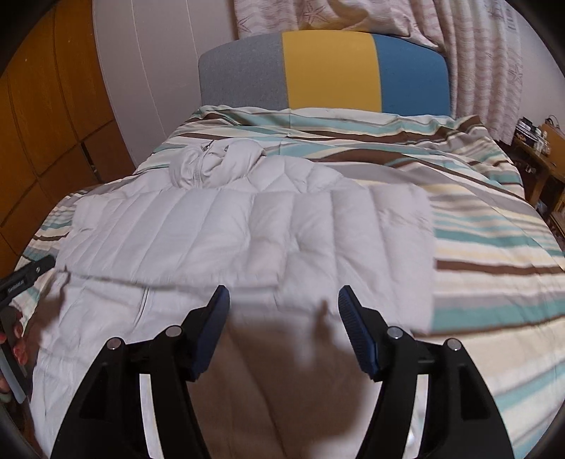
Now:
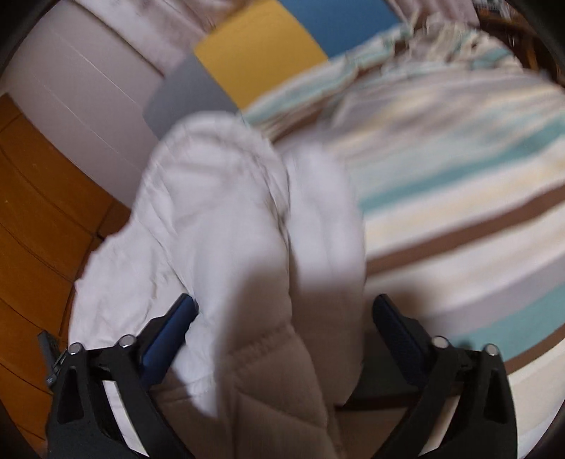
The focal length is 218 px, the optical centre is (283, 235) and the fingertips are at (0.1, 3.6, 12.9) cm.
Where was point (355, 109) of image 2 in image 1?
[418, 171]
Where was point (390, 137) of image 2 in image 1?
[435, 201]
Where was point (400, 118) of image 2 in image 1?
[446, 194]
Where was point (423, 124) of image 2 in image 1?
[454, 203]
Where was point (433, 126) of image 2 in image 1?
[460, 207]
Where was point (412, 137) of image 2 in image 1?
[447, 208]
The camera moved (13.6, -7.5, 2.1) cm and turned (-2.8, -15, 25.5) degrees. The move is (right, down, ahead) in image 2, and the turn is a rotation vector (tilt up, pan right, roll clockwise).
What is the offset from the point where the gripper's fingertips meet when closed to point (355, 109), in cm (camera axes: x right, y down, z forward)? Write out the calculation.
In image 1: (418, 171)
Lens distortion: too large to triangulate
Depth by eye ≈ 20.1 cm
Right of the camera ≈ 7.9 cm
Down from the camera ≈ -13.8 cm
Offset = (right, down, depth) - fingertips = (7.9, -13.8, 20.1) - (0.1, 3.6, 12.9) = (7.8, -17.4, 7.2) cm
Would the fingertips close on that exact spot? no
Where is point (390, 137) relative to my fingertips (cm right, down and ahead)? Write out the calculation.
In image 1: (435, 201)
Lens distortion: too large to triangulate
Depth by eye ≈ 17.6 cm
Right of the camera ≈ 10.4 cm
Down from the camera ≈ -9.5 cm
Offset = (right, down, depth) - fingertips = (10.4, -9.5, 17.6) - (0.1, 3.6, 12.9) = (10.3, -13.1, 4.7) cm
Would the fingertips close on that exact spot? no
